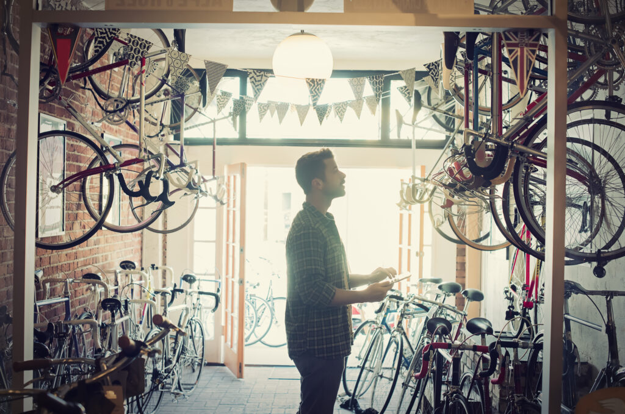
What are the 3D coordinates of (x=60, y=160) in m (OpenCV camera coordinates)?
(-1.84, -0.34, 3.55)

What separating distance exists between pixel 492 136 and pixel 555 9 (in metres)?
0.56

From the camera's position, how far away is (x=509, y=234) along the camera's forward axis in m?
2.55

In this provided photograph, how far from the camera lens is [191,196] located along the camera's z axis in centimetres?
568

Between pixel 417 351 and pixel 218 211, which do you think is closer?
pixel 417 351

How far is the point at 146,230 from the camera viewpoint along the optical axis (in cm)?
552

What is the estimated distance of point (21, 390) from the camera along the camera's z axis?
132 centimetres

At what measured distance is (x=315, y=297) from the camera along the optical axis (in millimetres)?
1954

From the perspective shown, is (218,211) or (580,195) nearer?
(580,195)

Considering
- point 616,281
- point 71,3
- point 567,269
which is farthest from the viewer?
point 567,269

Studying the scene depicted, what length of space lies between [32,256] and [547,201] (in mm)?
1935

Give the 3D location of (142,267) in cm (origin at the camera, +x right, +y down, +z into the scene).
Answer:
(-185, 66, 529)

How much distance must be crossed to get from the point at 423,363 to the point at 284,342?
3.84m

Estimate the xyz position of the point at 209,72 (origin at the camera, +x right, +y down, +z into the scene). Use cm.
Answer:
(-67, -87, 313)

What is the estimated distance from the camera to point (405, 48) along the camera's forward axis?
5.05 meters

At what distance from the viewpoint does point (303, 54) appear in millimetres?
2605

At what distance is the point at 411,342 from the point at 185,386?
227cm

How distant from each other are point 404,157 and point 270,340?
119 inches

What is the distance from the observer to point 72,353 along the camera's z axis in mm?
3348

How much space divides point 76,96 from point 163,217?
190 centimetres

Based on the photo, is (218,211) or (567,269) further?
(218,211)

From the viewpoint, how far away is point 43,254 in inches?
136

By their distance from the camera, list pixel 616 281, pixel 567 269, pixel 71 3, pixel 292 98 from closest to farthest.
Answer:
pixel 71 3 → pixel 616 281 → pixel 567 269 → pixel 292 98
